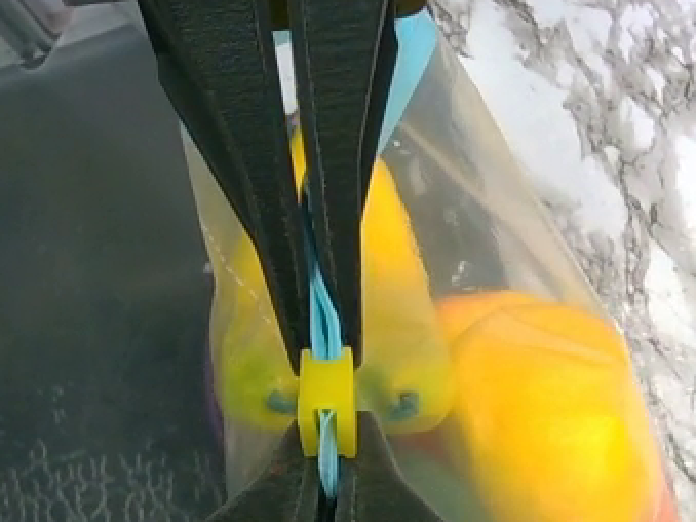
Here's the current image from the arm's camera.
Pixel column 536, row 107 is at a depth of 572 mm.
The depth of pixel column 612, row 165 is 538 mm.
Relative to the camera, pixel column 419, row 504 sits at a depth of 94 mm.
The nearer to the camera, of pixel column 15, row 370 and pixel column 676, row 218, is pixel column 676, row 218.
